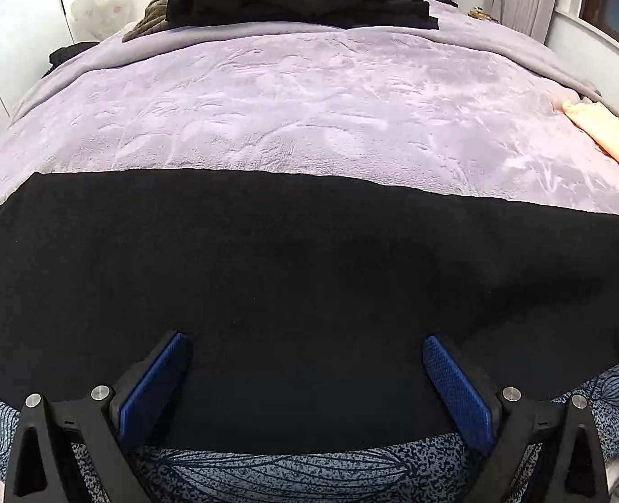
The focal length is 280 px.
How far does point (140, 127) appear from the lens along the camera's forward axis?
16.0 cm

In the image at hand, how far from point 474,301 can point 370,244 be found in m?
0.051

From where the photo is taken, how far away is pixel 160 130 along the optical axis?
156 millimetres

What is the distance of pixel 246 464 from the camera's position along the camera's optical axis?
78 mm

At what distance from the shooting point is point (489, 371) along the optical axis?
8.9 centimetres

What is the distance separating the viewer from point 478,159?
138mm

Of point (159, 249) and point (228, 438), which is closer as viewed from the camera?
point (228, 438)

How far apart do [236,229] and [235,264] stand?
0.016 meters

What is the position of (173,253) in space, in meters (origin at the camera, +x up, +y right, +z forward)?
(-0.001, -0.057, 0.107)

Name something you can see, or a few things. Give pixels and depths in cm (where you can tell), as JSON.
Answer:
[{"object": "pants", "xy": [303, 270], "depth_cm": 10.4}, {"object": "loose cloth", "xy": [616, 142]}, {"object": "blanket", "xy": [303, 103], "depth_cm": 18.3}, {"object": "patterned cover", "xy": [284, 483]}]

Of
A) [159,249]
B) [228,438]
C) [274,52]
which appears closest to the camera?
[228,438]

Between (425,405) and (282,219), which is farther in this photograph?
(282,219)

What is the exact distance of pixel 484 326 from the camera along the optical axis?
97 millimetres

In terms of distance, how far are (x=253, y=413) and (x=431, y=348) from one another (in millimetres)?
68

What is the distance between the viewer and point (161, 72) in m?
0.245

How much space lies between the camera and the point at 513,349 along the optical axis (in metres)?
0.091

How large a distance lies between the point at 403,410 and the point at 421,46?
38.9cm

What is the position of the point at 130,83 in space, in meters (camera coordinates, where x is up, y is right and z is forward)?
(0.205, -0.218, 0.242)
